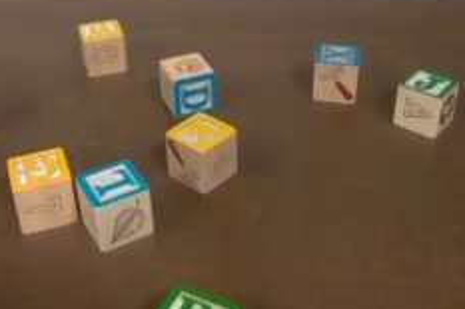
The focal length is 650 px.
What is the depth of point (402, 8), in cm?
59.7
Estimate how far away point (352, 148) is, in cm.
41.2
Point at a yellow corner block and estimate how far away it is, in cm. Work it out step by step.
Position in the image: (38, 170)
Edges: (11, 176), (67, 162)
Apparent span = sqrt((67 - 11)^2 + (176 - 162)^2) = 58 px
Physical span ≈ 2.9 cm
Depth = focal length * physical span / apparent span = 650 * 2.9 / 58 = 32.5 cm
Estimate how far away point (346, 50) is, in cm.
45.8
